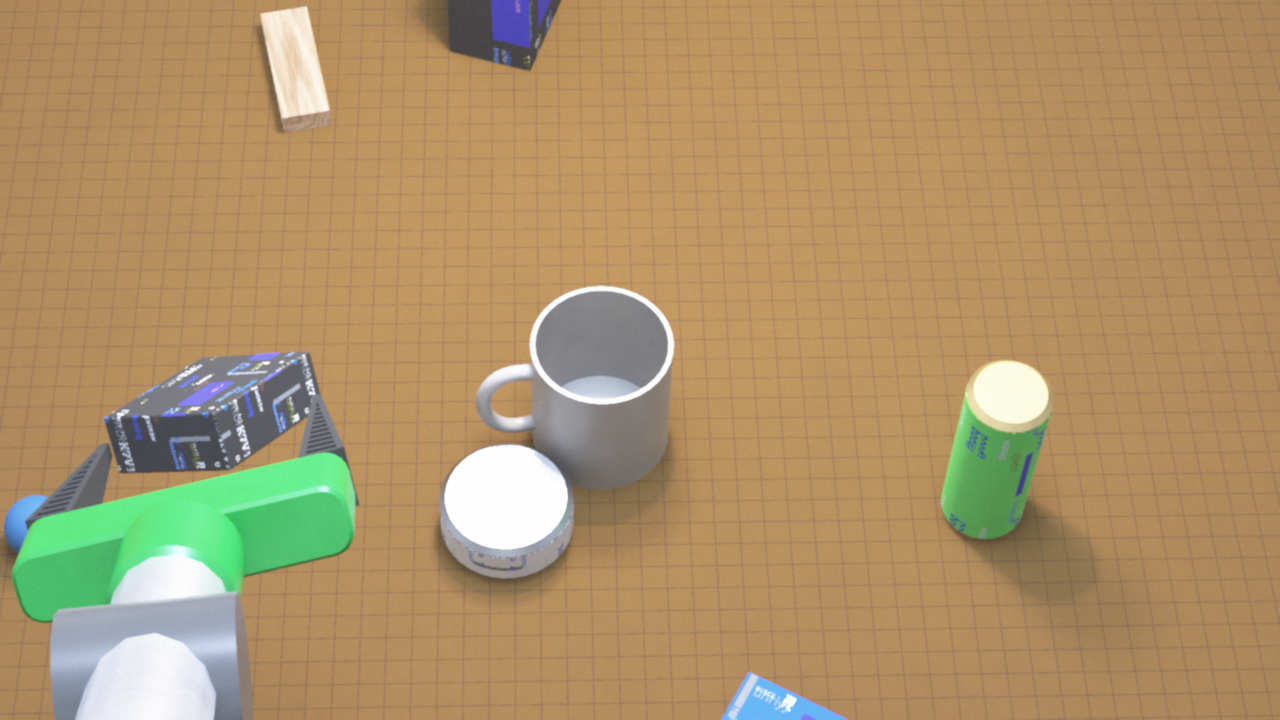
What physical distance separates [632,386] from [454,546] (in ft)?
0.577

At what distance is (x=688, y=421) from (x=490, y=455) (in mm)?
143

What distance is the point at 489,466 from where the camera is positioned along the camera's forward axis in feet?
5.170

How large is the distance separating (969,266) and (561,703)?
1.446 feet

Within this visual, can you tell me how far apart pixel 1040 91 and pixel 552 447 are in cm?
48.8

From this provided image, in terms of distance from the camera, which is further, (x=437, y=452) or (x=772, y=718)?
(x=437, y=452)

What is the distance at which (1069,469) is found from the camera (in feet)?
5.335

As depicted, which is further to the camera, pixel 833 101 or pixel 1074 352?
pixel 833 101

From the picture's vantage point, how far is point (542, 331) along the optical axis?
157.2cm

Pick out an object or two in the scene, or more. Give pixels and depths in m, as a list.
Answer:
- can [506,510]: 1.557 m
- block [295,70]: 1.787 m

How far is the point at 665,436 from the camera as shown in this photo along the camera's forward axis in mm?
1612

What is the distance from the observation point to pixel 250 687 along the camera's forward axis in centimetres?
91.4

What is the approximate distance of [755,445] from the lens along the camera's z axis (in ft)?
5.352

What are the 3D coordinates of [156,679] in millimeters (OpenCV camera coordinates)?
(-159, 105, 810)

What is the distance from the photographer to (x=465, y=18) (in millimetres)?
1788

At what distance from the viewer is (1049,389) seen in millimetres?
1502

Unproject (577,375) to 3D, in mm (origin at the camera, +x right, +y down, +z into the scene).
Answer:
(-42, 10, 1650)

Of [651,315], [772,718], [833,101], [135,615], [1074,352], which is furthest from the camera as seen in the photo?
[833,101]
